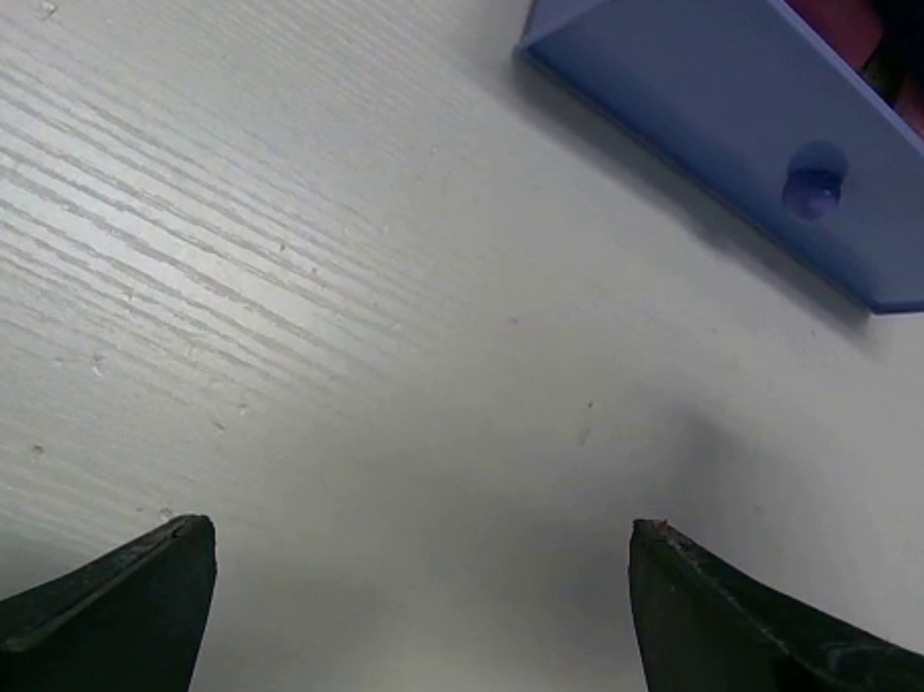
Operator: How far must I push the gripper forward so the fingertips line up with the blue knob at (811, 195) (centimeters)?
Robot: 16.2 cm
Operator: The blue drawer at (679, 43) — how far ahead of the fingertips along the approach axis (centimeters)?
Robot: 15.4 cm
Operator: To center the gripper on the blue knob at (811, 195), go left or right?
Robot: right
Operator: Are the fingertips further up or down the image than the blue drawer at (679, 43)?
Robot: down
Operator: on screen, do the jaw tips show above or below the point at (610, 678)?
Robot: above
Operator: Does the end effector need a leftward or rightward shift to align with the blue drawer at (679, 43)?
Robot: right
